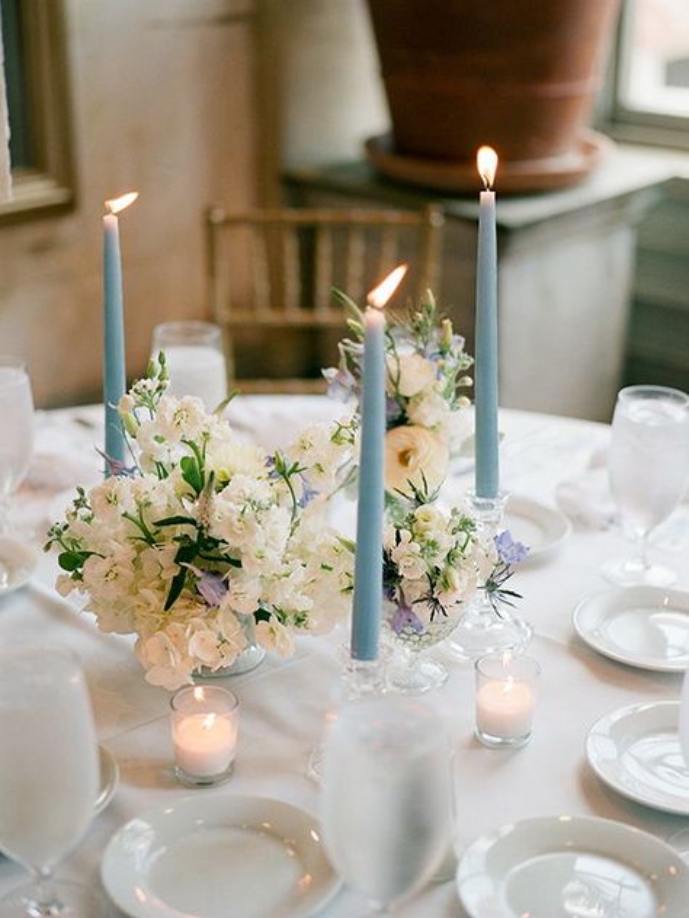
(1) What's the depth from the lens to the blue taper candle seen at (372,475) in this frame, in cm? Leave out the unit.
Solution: 143.1
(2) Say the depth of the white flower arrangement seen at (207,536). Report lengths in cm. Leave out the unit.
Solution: 157.7
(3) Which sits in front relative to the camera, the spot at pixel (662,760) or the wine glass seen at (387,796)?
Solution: wine glass seen at (387,796)
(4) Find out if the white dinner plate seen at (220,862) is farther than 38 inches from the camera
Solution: yes
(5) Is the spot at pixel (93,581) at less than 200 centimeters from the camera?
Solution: yes
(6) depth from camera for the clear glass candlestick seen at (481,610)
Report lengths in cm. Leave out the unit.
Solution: 179.0
